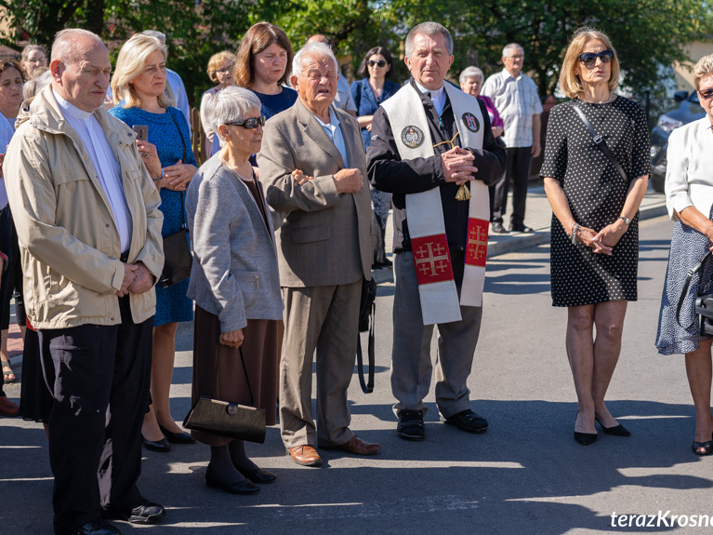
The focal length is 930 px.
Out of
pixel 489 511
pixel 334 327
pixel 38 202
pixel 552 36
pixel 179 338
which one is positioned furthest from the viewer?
pixel 552 36

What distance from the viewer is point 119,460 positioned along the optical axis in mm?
3936

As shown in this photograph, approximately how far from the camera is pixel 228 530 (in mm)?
3918

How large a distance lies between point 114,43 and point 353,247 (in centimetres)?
1104

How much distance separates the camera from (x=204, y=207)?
4.20 metres

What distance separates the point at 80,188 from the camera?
11.8 ft

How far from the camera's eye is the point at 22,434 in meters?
5.14

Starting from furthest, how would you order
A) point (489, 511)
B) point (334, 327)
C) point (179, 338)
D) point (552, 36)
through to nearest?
1. point (552, 36)
2. point (179, 338)
3. point (334, 327)
4. point (489, 511)

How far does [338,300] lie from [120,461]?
144cm

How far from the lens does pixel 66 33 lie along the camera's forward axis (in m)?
3.68

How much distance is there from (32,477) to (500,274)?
6.27 metres

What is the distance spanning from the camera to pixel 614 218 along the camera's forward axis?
5084 mm

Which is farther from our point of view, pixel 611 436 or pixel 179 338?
pixel 179 338

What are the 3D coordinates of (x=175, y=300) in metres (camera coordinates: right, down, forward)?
(-0.97, 0.18, 4.96)

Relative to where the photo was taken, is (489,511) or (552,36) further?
(552,36)

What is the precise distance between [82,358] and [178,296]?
1364mm

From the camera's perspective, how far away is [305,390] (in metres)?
4.81

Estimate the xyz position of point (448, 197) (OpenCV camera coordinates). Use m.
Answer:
(0.51, -0.39, 5.14)

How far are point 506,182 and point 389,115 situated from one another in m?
6.70

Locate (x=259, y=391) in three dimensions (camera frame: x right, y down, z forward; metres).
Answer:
(-0.46, 0.59, 4.43)

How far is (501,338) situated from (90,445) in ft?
13.8

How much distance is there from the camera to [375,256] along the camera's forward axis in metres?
5.73
